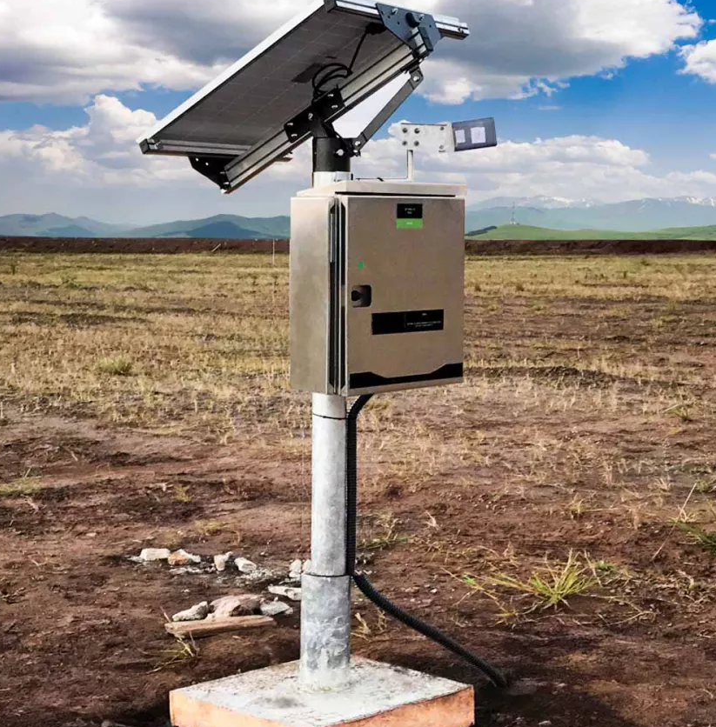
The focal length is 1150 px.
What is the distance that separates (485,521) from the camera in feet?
25.3

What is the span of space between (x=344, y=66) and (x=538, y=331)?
1764cm

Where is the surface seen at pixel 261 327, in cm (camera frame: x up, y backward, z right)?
(71, -2267, -191)

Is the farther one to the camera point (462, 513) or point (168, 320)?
point (168, 320)

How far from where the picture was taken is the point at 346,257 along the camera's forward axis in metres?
4.09

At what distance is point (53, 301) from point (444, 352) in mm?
27460

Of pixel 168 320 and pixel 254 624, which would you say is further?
pixel 168 320

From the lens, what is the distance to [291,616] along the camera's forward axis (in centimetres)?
603

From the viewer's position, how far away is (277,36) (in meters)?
4.02

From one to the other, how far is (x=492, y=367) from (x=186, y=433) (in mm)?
5896

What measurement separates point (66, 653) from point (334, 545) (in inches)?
72.5

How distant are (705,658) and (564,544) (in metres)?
1.88

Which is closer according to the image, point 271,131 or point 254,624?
point 271,131

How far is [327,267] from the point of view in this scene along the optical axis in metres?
4.14

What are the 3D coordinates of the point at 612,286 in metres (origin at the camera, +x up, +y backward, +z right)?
(2.42, -35.89, 8.00)

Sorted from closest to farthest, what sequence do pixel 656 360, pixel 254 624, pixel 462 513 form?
1. pixel 254 624
2. pixel 462 513
3. pixel 656 360

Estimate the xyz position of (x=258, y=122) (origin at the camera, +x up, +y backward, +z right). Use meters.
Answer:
(0.99, -4.67, -0.40)

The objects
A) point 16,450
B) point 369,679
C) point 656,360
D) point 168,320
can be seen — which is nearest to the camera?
point 369,679

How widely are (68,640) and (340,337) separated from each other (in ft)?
8.34

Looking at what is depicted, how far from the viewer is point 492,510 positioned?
313 inches

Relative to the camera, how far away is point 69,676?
17.2ft

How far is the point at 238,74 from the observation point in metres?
4.16

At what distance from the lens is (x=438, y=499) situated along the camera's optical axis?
8.29 metres
